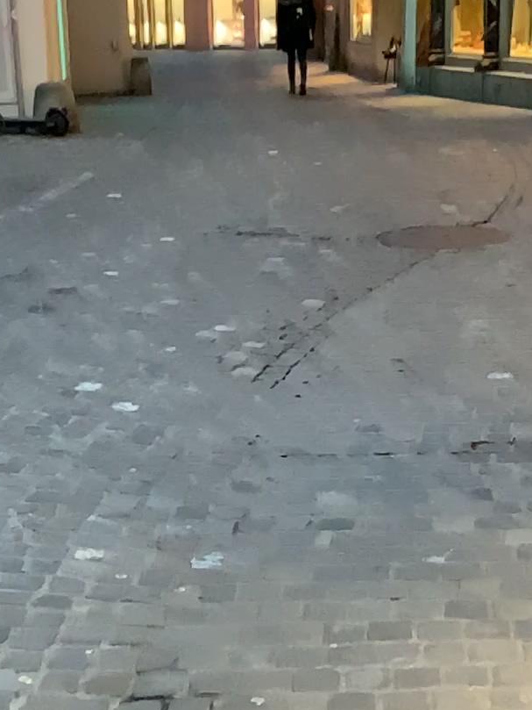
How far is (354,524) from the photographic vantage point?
3.44m

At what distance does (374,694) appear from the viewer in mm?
2570

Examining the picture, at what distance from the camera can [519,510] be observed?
135 inches

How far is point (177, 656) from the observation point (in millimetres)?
2793

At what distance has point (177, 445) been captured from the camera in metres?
4.15

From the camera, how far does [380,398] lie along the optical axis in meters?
4.51
